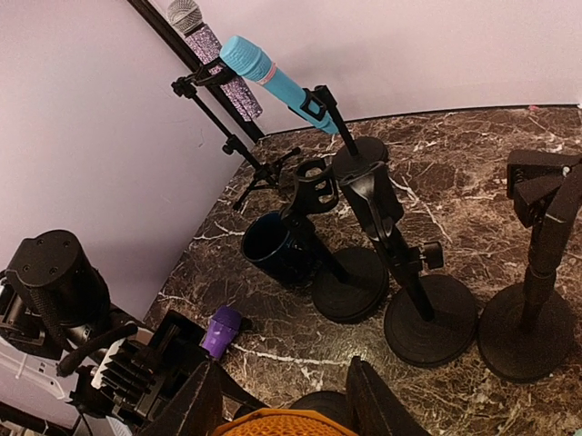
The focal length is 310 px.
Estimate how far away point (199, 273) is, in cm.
64.3
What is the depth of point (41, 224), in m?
0.529
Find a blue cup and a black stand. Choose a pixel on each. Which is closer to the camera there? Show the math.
Blue cup: at (265, 238), depth ≈ 49.0 cm
Black stand: at (526, 326), depth ≈ 21.7 cm
Comparison: 21.7 < 49.0
Answer: black stand
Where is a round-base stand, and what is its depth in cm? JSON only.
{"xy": [427, 344], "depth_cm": 29.0}
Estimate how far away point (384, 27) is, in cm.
45.7
